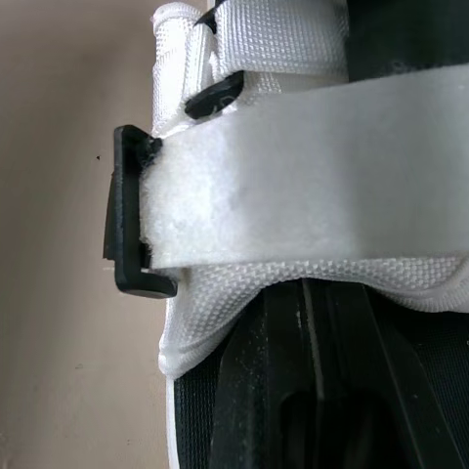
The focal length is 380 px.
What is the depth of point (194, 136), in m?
0.063
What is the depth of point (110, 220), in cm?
6.5
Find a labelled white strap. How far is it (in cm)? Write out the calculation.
Location: (453, 160)
Edges: (359, 82), (369, 257)
Size in pixels = √((369 - 359)² + (257 - 82)²) = 175 px
Actual size ≈ 2.5 cm
Depth = focal length × actual size / size in pixels = 380 × 2.5 / 175 = 5.4 cm
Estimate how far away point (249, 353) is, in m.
0.061
